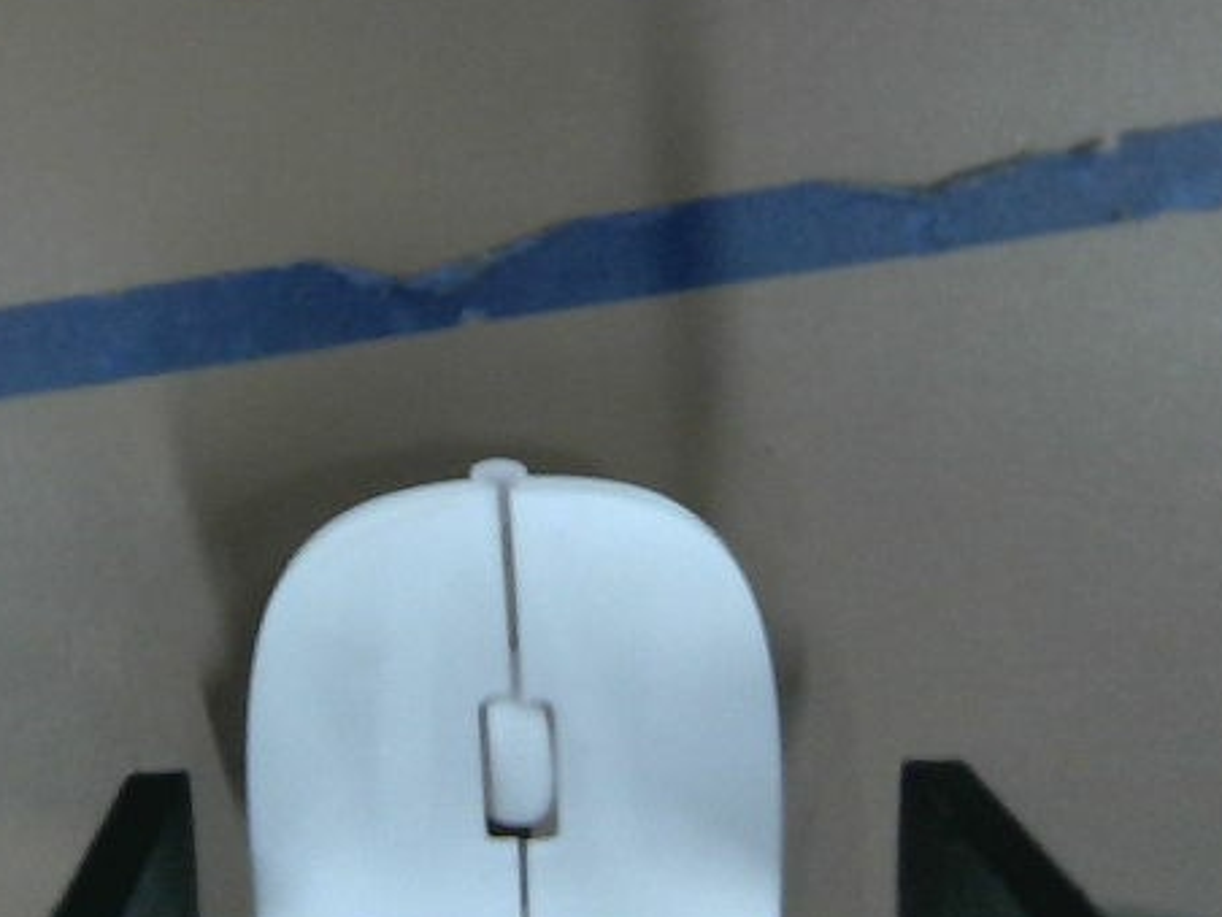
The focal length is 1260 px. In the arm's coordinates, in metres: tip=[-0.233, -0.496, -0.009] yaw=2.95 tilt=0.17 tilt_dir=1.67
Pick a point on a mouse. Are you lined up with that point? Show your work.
Mouse: pixel (515, 761)
Going straight down, the gripper lands at: (538, 801)
Error right in the picture ≈ -0.006 m
Error up in the picture ≈ 0.023 m
Picture right, in the arm's axes = (cos(yaw), sin(yaw)) = (cos(2.95), sin(2.95)) = (-0.982, 0.190)
Picture up, in the arm's axes = (-sin(yaw), cos(yaw)) = (-0.190, -0.982)
Move = error right × picture right + error up × picture up = -0.006 × (-0.982, 0.190) + 0.023 × (-0.190, -0.982) = (0.002, -0.024) m
Target = tip + move = (-0.233, -0.496) + (0.002, -0.024) = (-0.231, -0.520) m
Distance to move = √(0.002² + (-0.024)²) = 0.024 m
Lined up (within 0.02 m)? 0.024 ≥ 0.02, so no
